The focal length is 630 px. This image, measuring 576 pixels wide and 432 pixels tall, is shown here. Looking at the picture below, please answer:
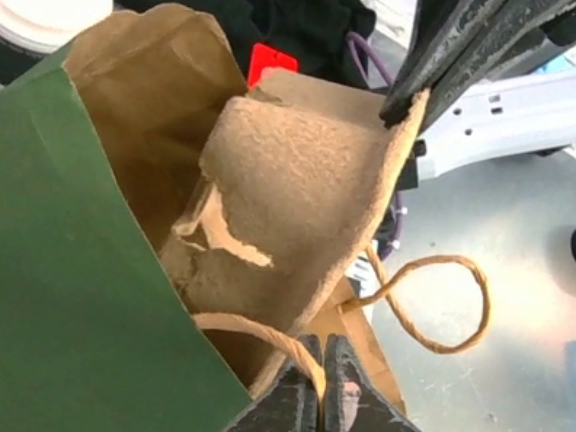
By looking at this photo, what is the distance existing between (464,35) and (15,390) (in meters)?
0.146

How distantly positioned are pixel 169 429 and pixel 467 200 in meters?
0.633

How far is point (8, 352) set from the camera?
150 mm

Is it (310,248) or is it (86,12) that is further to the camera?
(86,12)

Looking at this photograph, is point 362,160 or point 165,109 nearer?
point 362,160

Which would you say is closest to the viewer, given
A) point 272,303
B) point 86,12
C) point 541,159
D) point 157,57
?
point 272,303

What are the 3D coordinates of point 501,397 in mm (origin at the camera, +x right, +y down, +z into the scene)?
(231, 197, 655)

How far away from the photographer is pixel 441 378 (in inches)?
24.40

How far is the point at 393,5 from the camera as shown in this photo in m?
0.791

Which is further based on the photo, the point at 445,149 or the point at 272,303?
the point at 445,149

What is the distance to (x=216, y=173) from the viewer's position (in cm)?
17.3

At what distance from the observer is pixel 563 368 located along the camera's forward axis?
728 millimetres

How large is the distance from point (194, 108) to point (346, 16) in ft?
1.572

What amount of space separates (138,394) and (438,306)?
539 mm

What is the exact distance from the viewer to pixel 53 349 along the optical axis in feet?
0.490

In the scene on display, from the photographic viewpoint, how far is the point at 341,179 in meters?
0.165

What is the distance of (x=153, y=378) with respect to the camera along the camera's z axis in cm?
15.1

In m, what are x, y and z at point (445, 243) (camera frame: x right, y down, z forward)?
(0.177, 0.031, 0.692)

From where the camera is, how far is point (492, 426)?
63.3 cm

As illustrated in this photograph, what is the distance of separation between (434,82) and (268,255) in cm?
6.6

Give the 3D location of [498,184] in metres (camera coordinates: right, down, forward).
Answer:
(0.265, -0.040, 0.780)

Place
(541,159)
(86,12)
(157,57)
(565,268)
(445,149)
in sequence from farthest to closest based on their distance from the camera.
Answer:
(541,159) → (565,268) → (445,149) → (86,12) → (157,57)

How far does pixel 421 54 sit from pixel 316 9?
487 mm
